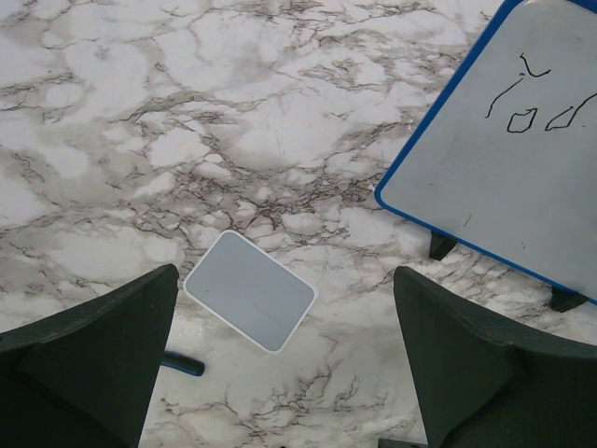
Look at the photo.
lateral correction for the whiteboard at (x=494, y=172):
Right
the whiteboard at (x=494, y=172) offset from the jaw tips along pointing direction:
132 mm
